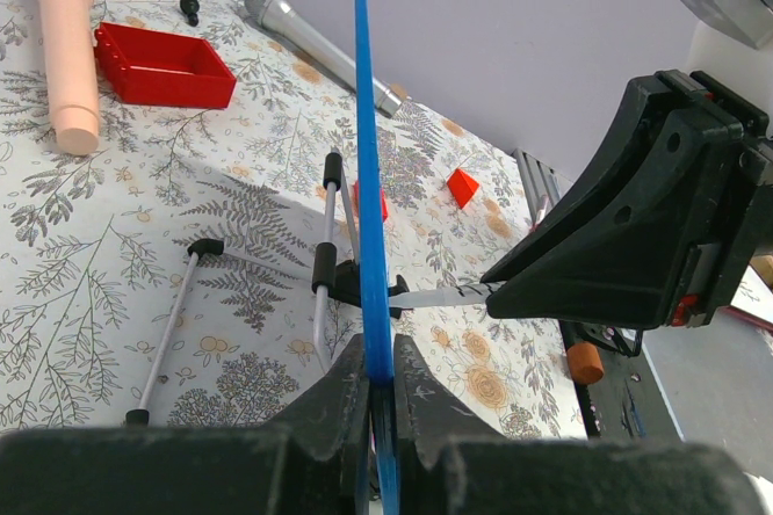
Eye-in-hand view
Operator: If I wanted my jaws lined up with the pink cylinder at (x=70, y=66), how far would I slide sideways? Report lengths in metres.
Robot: I'd say 0.228 metres to the left.
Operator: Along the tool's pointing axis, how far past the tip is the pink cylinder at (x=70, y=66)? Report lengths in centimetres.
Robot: Estimated 26.7 centimetres.
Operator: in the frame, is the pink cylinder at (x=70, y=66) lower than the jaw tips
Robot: No.
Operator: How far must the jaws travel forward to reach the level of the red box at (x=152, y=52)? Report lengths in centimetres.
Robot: 36.7 centimetres ahead.
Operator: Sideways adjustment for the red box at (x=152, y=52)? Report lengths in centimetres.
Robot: 21.3 centimetres to the left, more or less.
